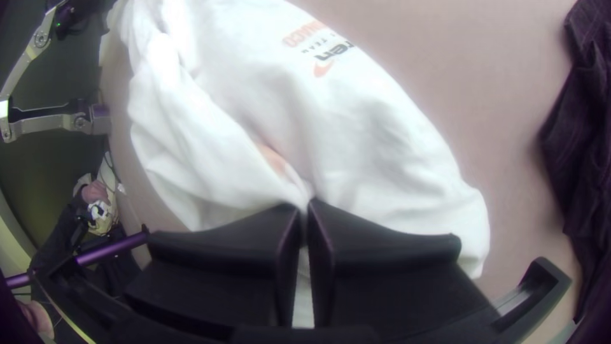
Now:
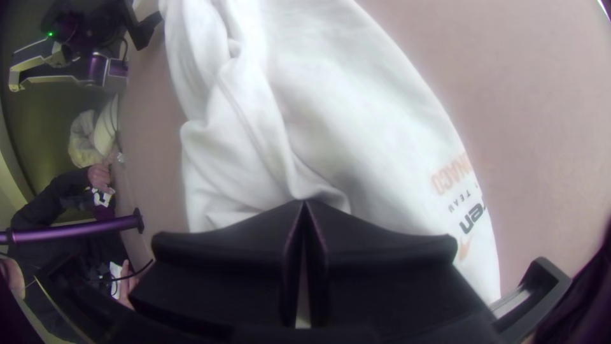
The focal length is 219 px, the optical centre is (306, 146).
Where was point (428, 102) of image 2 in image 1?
[287, 9]
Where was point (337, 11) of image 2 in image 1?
out of view
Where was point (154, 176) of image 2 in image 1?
[148, 180]
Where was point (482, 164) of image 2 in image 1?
[347, 27]
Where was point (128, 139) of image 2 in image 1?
[123, 166]
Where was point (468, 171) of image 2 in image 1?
[332, 34]
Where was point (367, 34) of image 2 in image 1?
out of view
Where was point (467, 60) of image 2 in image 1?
out of view
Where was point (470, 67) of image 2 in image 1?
out of view
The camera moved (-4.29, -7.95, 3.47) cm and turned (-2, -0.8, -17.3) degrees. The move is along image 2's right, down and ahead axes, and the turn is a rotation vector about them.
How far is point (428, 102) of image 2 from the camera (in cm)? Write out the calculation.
Match in image 1: (287, 9)
Lens distortion: too large to triangulate
Estimated depth ≈ 9.7 cm
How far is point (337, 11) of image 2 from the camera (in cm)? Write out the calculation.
Match in image 1: out of view, so can't triangulate
Estimated depth ≈ 11.8 cm
